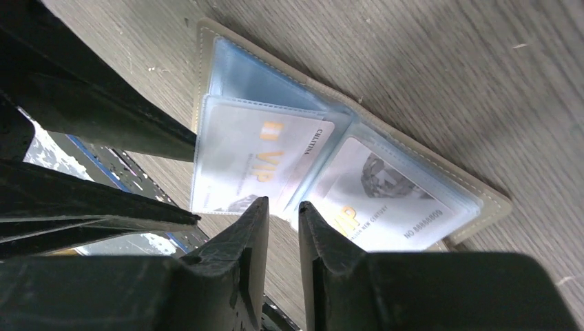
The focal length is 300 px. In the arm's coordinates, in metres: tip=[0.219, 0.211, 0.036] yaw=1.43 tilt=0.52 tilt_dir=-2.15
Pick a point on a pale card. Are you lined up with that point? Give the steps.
Pale card: pixel (378, 208)
Spot straight below the gripper: (297, 185)
Error right in the image ≈ 0.044 m
Error up in the image ≈ 0.005 m, after correcting for the viewing angle (in raw pixels, the point is below the landing spot)
Image right, in the arm's axes = (cos(yaw), sin(yaw)) = (cos(1.43), sin(1.43)) = (0.140, 0.990)
Image up, in the arm's axes = (-sin(yaw), cos(yaw)) = (-0.990, 0.140)
Move = error right * image right + error up * image up = 0.044 * (0.140, 0.990) + 0.005 * (-0.990, 0.140) = (0.001, 0.044) m
Goal = tip + move = (0.219, 0.211) + (0.001, 0.044) = (0.220, 0.255) m
Length of the move = sqrt(0.001^2 + 0.044^2) = 0.044 m
Lined up (within 0.02 m)? 0.044 >= 0.02, so no
